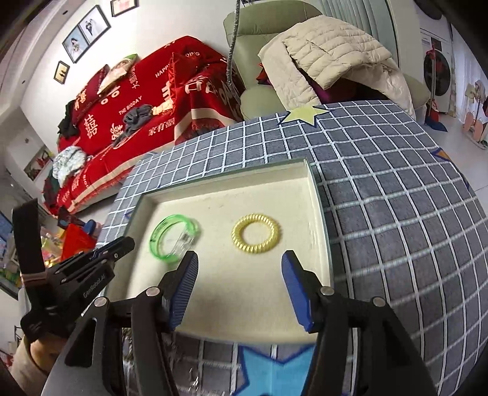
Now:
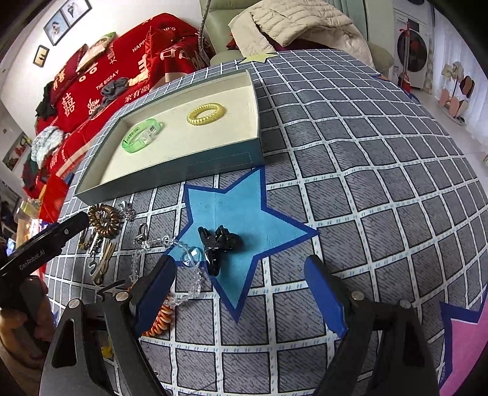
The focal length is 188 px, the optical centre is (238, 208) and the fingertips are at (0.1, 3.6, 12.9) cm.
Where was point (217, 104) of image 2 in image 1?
[269, 218]
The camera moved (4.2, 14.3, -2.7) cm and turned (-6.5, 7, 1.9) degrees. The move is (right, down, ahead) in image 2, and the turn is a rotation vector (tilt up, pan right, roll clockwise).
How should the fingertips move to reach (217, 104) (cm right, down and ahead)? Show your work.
In image 1: (269, 218)
Lens distortion: too large to triangulate
Depth ≈ 25.0 cm
Right of the camera ≈ -3.2 cm
Down from the camera ≈ -15.6 cm
Offset = (right, down, depth) − fingertips = (-3.2, -15.6, 25.0) − (0.1, 3.6, 12.9) = (-3.3, -19.2, 12.1) cm
If I closed now, would that point be between the fingertips? no
